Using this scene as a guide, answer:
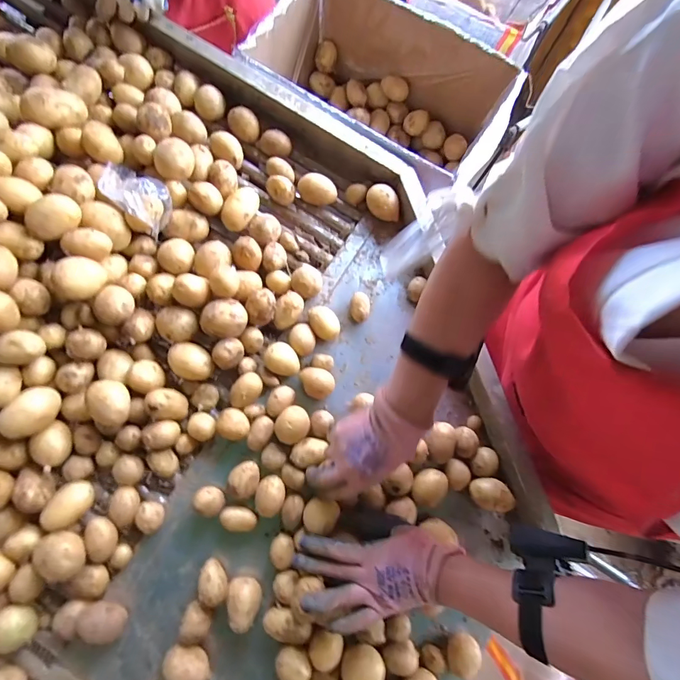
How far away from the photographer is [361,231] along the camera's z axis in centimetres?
61.0

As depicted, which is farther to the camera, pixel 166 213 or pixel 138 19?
pixel 138 19

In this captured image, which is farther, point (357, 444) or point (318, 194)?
point (318, 194)

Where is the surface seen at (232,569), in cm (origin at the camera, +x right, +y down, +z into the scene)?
(-13.8, 29.4, 50.0)

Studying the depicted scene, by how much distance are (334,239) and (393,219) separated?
9.4cm

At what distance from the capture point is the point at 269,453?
1.660 ft

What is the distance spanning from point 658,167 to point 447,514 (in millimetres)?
474

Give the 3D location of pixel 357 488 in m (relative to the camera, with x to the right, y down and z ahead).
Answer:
(0.020, 0.165, 0.436)

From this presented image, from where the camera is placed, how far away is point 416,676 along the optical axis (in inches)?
18.09

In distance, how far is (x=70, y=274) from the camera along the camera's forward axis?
458mm

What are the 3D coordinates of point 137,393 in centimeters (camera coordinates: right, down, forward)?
(-25.9, 6.8, 50.2)

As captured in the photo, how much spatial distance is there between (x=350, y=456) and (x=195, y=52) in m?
0.63

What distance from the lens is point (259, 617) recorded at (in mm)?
477

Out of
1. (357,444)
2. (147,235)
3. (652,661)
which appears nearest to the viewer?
(652,661)

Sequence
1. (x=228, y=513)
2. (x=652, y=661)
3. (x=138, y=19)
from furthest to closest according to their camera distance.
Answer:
(x=138, y=19), (x=228, y=513), (x=652, y=661)

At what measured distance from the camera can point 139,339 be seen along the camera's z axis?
506 mm

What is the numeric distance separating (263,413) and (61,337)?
0.26 m

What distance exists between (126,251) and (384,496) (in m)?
0.48

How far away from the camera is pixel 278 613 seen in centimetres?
46.2

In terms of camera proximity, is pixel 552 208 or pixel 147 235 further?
pixel 147 235

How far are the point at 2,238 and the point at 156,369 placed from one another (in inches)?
8.99

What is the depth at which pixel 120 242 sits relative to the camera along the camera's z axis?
0.53 metres

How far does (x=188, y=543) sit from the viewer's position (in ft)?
1.61
